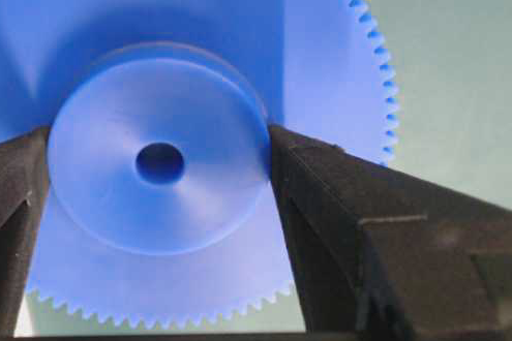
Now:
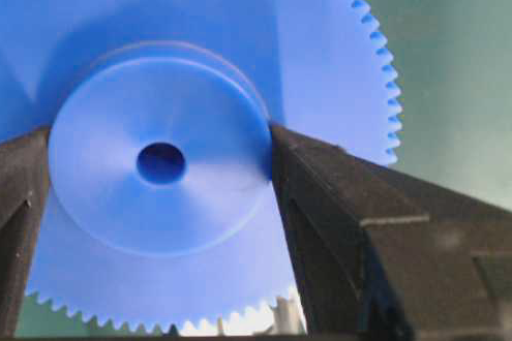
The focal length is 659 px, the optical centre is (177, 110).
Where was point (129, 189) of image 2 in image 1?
moved
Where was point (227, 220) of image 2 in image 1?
moved
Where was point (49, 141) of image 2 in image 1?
moved
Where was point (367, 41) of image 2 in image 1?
moved
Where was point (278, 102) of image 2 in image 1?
moved
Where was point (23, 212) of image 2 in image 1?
on the gripper
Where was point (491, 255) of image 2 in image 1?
on the gripper
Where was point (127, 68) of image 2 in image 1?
moved
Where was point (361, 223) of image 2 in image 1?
on the gripper
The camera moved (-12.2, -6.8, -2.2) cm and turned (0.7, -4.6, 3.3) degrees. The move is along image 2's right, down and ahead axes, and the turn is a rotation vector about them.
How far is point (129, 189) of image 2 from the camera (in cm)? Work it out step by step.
Match in image 1: it moved, so can't triangulate
Depth by eye: about 16.4 cm
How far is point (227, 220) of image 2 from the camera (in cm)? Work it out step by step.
Match in image 1: it moved, so can't triangulate
Depth by eye: about 16.7 cm
